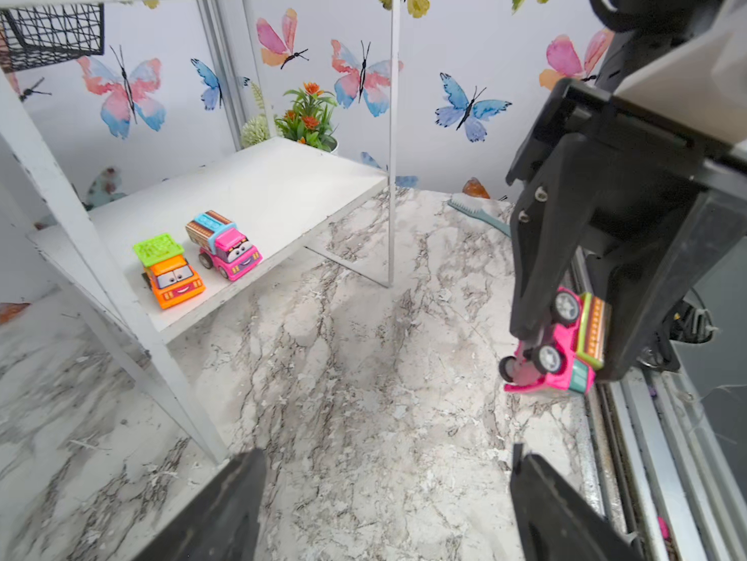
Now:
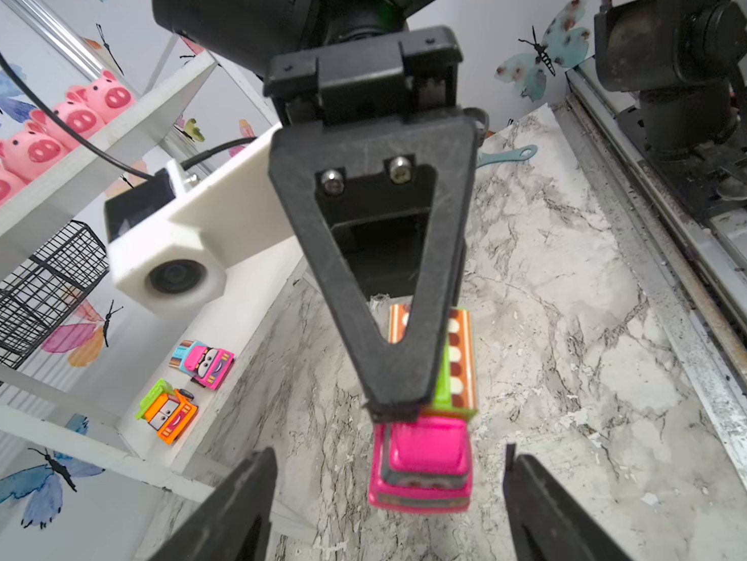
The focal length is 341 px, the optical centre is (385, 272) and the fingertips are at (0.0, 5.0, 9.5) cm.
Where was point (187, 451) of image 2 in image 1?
[181, 326]
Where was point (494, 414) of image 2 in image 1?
[435, 423]
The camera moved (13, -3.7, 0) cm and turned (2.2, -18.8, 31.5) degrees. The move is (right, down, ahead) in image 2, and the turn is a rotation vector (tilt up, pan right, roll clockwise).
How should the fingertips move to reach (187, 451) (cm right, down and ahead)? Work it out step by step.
Same point in image 1: (181, 326)
Lens distortion: small
Corrected for the turn = (181, 326) rotated by (-2.2, 18.8, -31.5) degrees = (359, 394)
Shift in x = 359 - 187 = 172 px
Pixels from centre = 359 - 385 = -26 px
Depth = (focal length · move right - pixels from centre · move ahead) / shift = (341 · 13 - (-26) · 0) / 172 = (4433 - 0) / 172 = 4433 / 172 = 25.8 cm
Right of the camera ≈ -15.1 cm
Down from the camera ≈ 12.7 cm
From the fingertips = (right, down, depth) - fingertips = (-15.1, 12.7, 25.8) - (0.0, 5.0, 9.5) = (-15.1, 7.7, 16.3) cm
Between the fingers? no
